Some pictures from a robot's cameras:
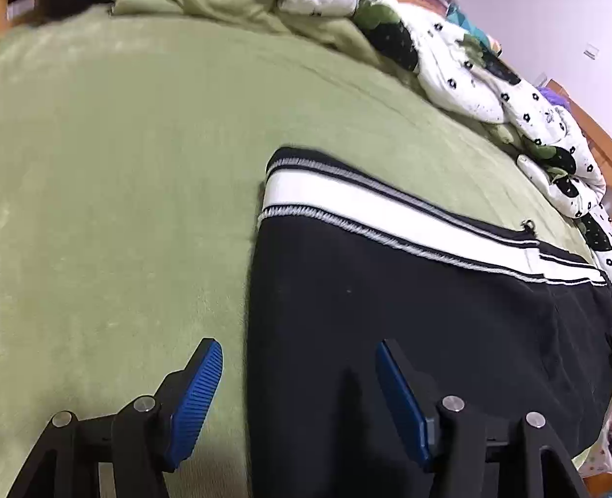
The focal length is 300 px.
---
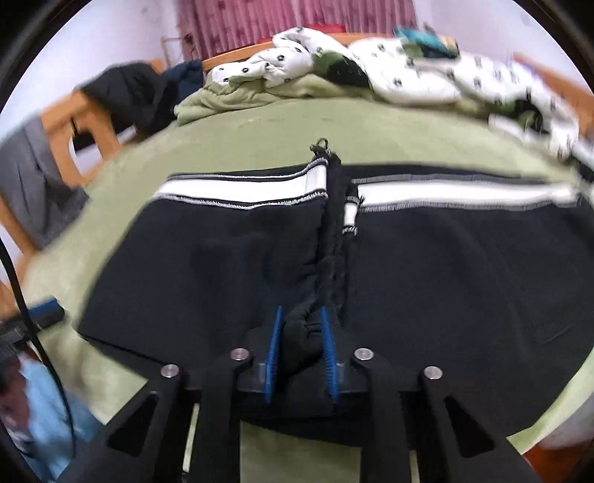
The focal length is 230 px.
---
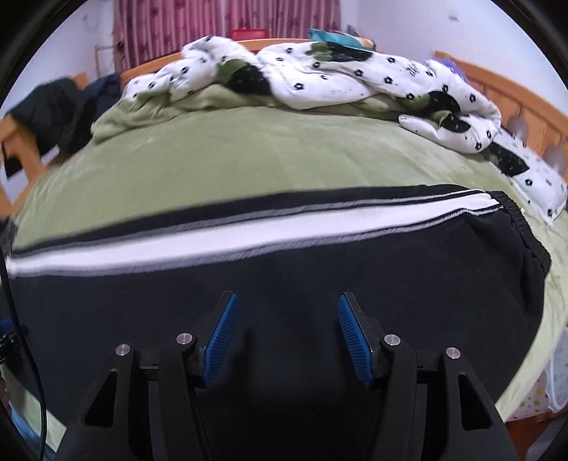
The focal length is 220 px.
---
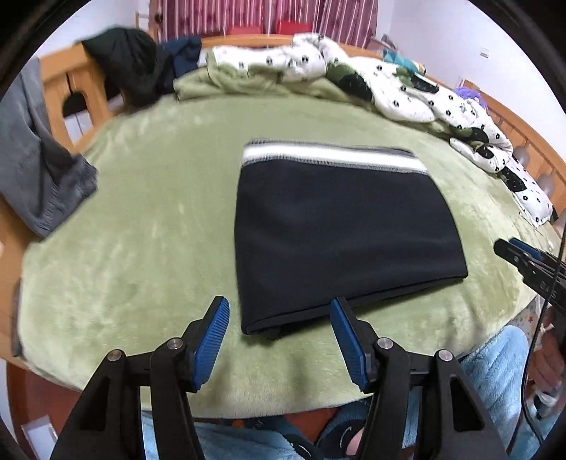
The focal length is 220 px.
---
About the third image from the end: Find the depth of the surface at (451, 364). 10.9 cm
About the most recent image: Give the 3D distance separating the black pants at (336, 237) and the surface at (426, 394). 18.6 cm
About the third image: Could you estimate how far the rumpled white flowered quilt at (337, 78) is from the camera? 48.4 cm
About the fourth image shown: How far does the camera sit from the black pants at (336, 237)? 22.7 cm
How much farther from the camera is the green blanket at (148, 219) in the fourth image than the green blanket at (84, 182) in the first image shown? 11.7 cm
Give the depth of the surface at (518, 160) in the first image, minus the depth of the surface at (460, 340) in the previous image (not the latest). 54.7 cm
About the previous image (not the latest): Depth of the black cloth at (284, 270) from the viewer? 17.9 cm
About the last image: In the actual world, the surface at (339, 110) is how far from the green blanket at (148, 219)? 66.2 cm
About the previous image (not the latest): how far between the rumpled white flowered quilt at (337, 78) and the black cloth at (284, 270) 59.3 cm
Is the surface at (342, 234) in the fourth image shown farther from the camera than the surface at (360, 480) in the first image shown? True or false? True
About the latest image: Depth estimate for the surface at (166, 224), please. 27.4 cm
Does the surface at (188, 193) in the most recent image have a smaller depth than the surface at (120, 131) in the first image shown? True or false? False
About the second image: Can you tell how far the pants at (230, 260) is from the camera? 16.7 cm
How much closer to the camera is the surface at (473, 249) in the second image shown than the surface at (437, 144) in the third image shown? 29.0 cm
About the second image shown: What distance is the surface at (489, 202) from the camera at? 19.0 cm
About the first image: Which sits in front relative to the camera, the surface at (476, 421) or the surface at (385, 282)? The surface at (476, 421)
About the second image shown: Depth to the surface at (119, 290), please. 15.7 cm
